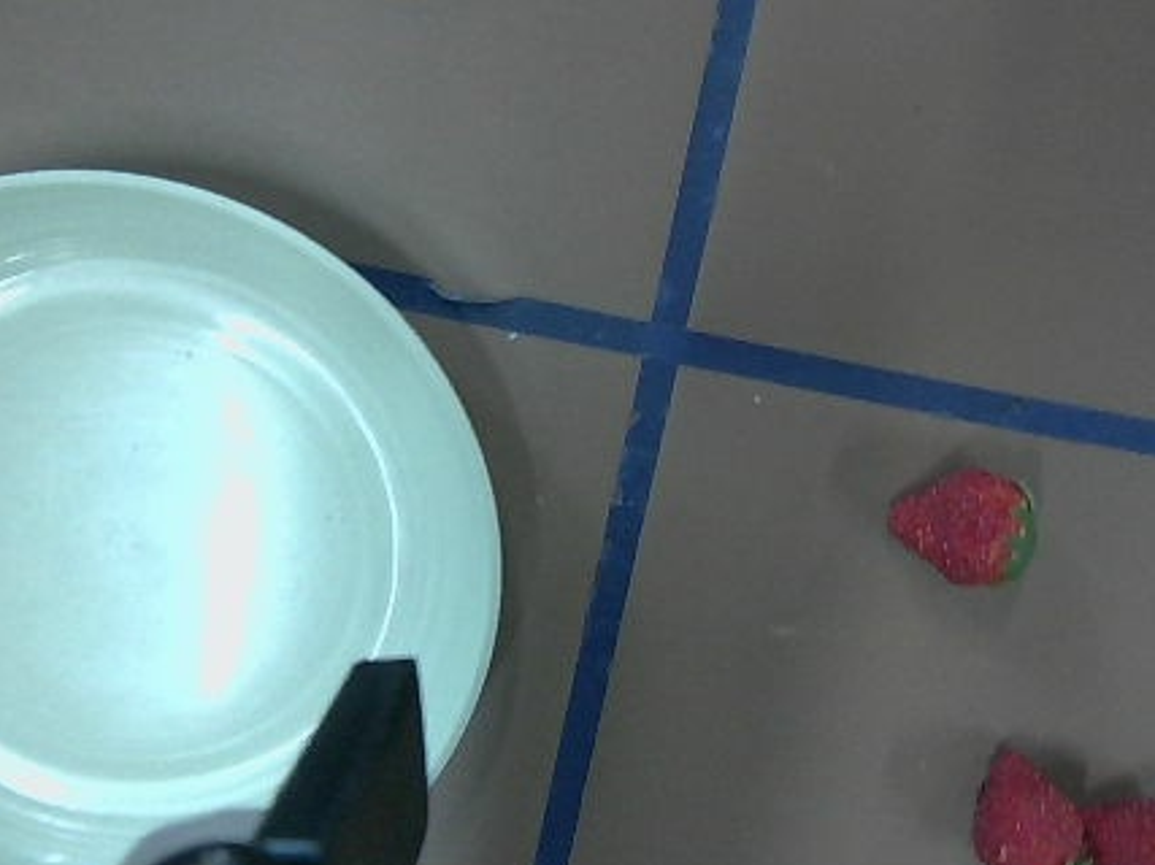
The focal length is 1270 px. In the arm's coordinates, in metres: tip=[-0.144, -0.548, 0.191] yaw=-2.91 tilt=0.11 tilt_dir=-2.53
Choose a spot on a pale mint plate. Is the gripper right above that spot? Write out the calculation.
Pale mint plate: pixel (155, 474)
Spot straight below the gripper: (698, 409)
Gap right in the picture ≈ -0.144 m
Gap up in the picture ≈ -0.012 m
Picture right, in the arm's axes = (cos(yaw), sin(yaw)) = (cos(-2.91), sin(-2.91)) = (-0.973, -0.230)
Picture up, in the arm's axes = (-sin(yaw), cos(yaw)) = (0.230, -0.973)
Move = gap right × picture right + gap up × picture up = -0.144 × (-0.973, -0.230) + (-0.012) × (0.230, -0.973) = (0.137, 0.045) m
New position = tip + move = (-0.144, -0.548) + (0.137, 0.045) = (-0.007, -0.503) m
Distance to move = √(0.137² + 0.045²) = 0.144 m
Lined up (within 0.02 m)? 0.144 ≥ 0.02, so no
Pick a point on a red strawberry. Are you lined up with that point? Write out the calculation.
Red strawberry: pixel (1148, 860)
Spot straight below the gripper: (698, 409)
Gap right in the picture ≈ 0.122 m
Gap up in the picture ≈ -0.126 m
Picture right, in the arm's axes = (cos(yaw), sin(yaw)) = (cos(-2.91), sin(-2.91)) = (-0.973, -0.230)
Picture up, in the arm's axes = (-sin(yaw), cos(yaw)) = (0.230, -0.973)
Move = gap right × picture right + gap up × picture up = 0.122 × (-0.973, -0.230) + (-0.126) × (0.230, -0.973) = (-0.148, 0.095) m
New position = tip + move = (-0.144, -0.548) + (-0.148, 0.095) = (-0.292, -0.453) m
Distance to move = √((-0.148)² + 0.095²) = 0.176 m
Lined up (within 0.02 m)? 0.176 ≥ 0.02, so no
